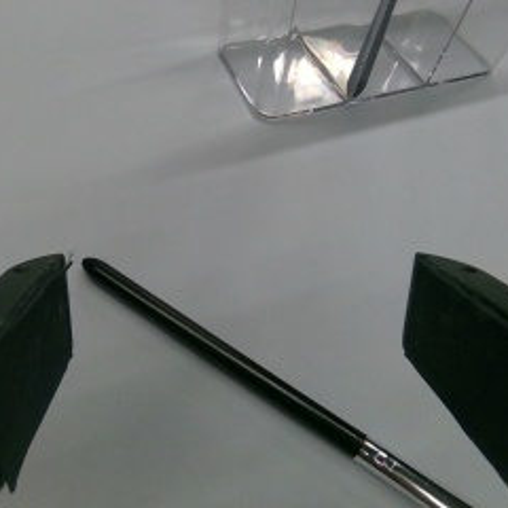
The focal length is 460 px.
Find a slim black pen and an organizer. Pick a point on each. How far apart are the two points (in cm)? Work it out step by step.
Slim black pen: pixel (343, 437), depth ≈ 12.9 cm
Organizer: pixel (295, 47), depth ≈ 19.2 cm
Offset across the image ≈ 13.8 cm
Depth offset = 19.2 - 12.9 = 6.3 cm
Distance = √(offset across the image² + depth offset²) = √(13.8² + 6.3²) = 15.2 cm
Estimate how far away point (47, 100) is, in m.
0.21
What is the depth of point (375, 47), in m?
0.18
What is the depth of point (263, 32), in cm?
18.9
